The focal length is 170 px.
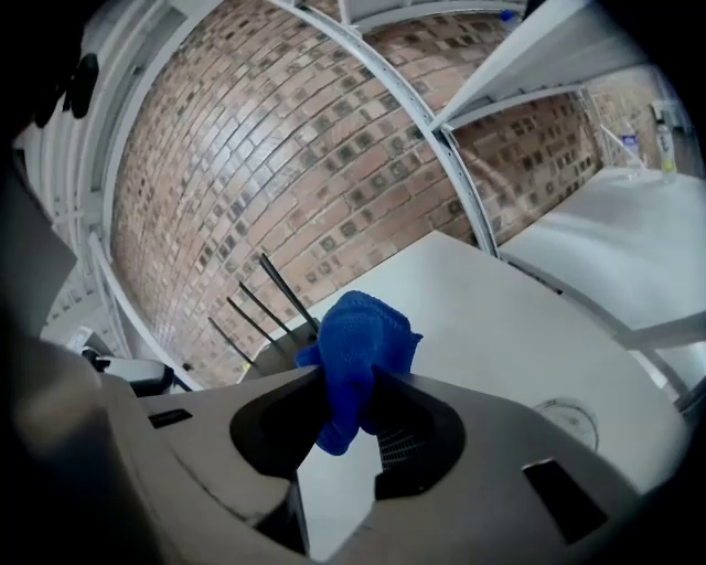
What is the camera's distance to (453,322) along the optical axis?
0.609ft

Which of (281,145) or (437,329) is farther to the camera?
(281,145)

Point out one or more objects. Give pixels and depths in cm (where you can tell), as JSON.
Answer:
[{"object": "round grommet", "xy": [568, 417]}, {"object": "cloth", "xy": [359, 342], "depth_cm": 9.5}]

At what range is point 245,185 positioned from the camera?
0.460 metres

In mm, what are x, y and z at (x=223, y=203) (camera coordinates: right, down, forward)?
(-475, -289, 490)

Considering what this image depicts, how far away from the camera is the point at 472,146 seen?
34.6 centimetres

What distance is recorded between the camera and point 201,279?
64.8 cm

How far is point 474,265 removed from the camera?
23.6cm

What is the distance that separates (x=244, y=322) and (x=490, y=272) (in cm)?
92.0

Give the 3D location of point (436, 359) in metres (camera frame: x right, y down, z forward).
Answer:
(0.093, 0.086, 0.164)

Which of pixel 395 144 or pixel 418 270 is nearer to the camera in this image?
pixel 418 270

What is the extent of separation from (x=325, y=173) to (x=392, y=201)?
0.209 metres

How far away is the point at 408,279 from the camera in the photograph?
0.342 metres

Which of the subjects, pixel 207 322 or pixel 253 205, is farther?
pixel 207 322

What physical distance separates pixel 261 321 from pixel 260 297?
0.446ft

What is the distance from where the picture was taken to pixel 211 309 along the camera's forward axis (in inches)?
28.37

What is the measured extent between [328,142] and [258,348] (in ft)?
3.118

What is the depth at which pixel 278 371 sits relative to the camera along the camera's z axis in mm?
270
